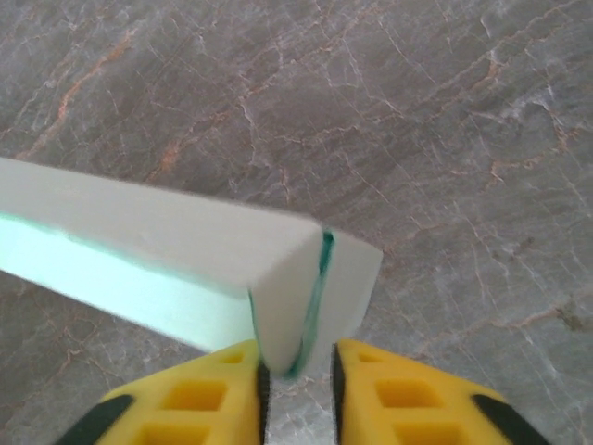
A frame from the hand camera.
* **estimated depth of pixel x=385, y=335:** 18.3 centimetres
* **farther object (pixel x=211, y=76 | pixel x=545, y=56):** Pixel x=211, y=76
* **depth diff pixel x=73, y=35 - pixel x=379, y=184:** 9.0 centimetres
* **range to pixel x=242, y=49:** 22.9 centimetres
* **distance between pixel x=379, y=184 and pixel x=545, y=56:** 9.9 centimetres
* **depth at pixel x=510, y=158:** 17.3 centimetres
* **pixel x=211, y=76 distance from pixel x=73, y=35:** 13.9 centimetres
